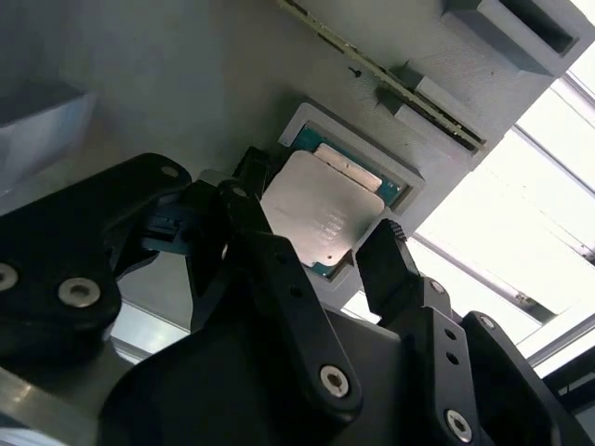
### What distance separates the spot at (394, 28) from the camera?
Estimated at 12.6 cm.

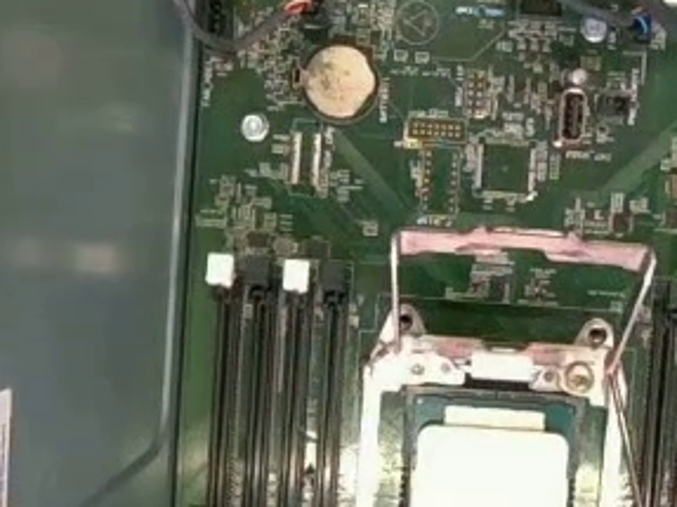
### What distance separates the spot at (253, 192) from the camera?
Estimated at 27.7 cm.

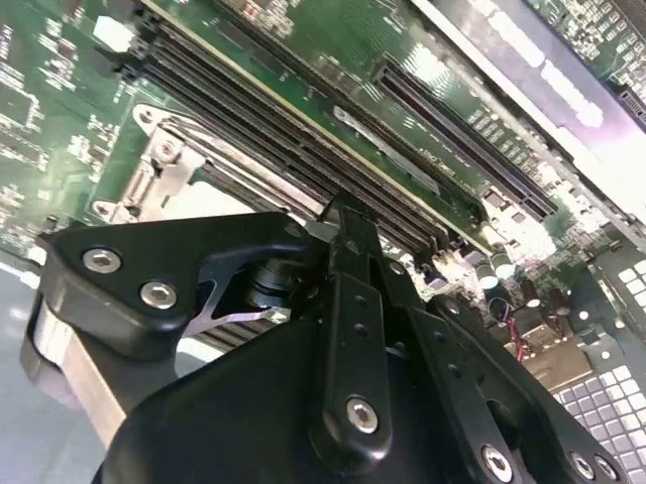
### What distance separates the spot at (429, 194) from the camera?
Estimated at 16.4 cm.

